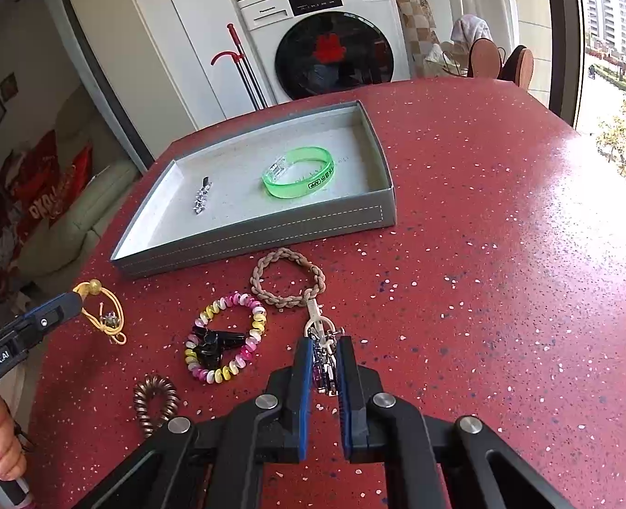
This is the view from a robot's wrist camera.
(1) How far apart, point to point, are the spot at (308, 282) and the spot at (246, 149)?
A) 48.0 cm B) 26.2 cm C) 14.3 cm D) 88.0 cm
Solution: B) 26.2 cm
(2) Depth ordering question: the spot at (545, 305) in front of the spot at (246, 149) relative to the camera?
A) Yes B) No
Solution: A) Yes
(3) Quick one: the spot at (384, 327) or the spot at (309, 89), which is farther out from the camera?
A) the spot at (309, 89) B) the spot at (384, 327)
Solution: A) the spot at (309, 89)
(4) the spot at (119, 125) further from lens than the spot at (308, 282)
A) No B) Yes
Solution: B) Yes
(5) Measure the straight-line distance from the spot at (545, 305) to the spot at (384, 327).
A) 3.5 cm B) 11.2 cm C) 1.9 cm D) 6.2 cm
Solution: B) 11.2 cm
(6) Along the viewing direction, how far away is the spot at (251, 138)?
A) 62.1 cm B) 37.0 cm C) 22.1 cm D) 104.2 cm
Solution: B) 37.0 cm
